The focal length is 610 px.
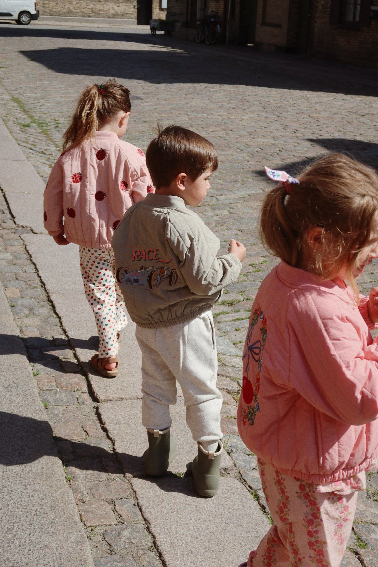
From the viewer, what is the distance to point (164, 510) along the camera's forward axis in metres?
2.39

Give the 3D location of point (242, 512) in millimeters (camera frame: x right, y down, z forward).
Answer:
(211, 906, 2391)

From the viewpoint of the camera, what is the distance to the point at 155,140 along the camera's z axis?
7.43ft

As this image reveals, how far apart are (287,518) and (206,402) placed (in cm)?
80

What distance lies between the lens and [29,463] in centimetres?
256

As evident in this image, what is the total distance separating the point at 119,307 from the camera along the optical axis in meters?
3.51

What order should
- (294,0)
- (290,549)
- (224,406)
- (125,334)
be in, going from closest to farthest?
(290,549) < (224,406) < (125,334) < (294,0)

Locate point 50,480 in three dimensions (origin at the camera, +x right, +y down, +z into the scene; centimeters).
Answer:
(-56, 80, 246)

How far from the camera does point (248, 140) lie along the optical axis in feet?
31.1

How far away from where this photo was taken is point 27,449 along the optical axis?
266 centimetres

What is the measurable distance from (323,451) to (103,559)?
1003mm

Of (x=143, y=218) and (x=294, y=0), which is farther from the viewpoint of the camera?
(x=294, y=0)

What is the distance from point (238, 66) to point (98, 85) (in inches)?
715

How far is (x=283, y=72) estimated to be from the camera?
61.4 ft

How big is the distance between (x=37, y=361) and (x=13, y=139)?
5.93 meters

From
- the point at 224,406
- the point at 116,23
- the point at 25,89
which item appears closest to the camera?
the point at 224,406

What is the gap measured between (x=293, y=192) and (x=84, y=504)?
1543 mm

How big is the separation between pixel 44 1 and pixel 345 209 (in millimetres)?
47465

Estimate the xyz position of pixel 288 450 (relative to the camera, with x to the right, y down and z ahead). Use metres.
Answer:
(0.27, 0.45, 1.61)

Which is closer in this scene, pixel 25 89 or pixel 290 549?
pixel 290 549

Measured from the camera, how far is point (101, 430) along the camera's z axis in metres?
2.90

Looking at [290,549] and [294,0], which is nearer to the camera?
[290,549]

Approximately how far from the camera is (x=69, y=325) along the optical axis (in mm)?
3904
